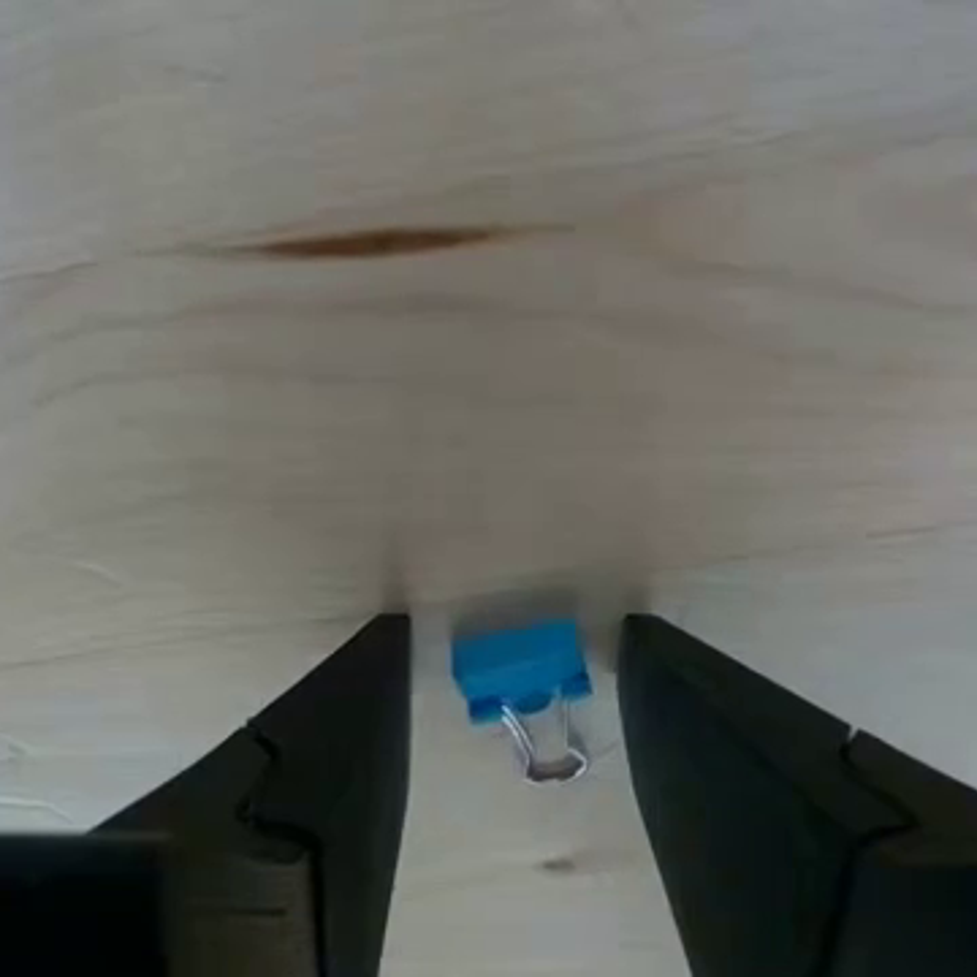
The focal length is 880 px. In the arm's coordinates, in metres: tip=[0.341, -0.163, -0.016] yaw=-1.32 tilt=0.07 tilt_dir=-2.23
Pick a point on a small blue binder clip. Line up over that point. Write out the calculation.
Small blue binder clip: pixel (516, 666)
Where the gripper would land: (490, 651)
Offset right in the picture ≈ 0.002 m
Offset up in the picture ≈ 0.001 m
Picture right, in the arm's axes = (cos(yaw), sin(yaw)) = (cos(-1.32), sin(-1.32)) = (0.248, -0.969)
Picture up, in the arm's axes = (-sin(yaw), cos(yaw)) = (0.969, 0.248)
Move = offset right · picture right + offset up · picture up = 0.002 · (0.248, -0.969) + 0.001 · (0.969, 0.248) = (0.001, -0.002) m
Target = tip + move = (0.341, -0.163) + (0.001, -0.002) = (0.342, -0.165) m
Distance to move = √(0.001² + (-0.002)²) = 0.002 m
Lined up to begin with (within 0.02 m)? 0.002 < 0.02, so yes
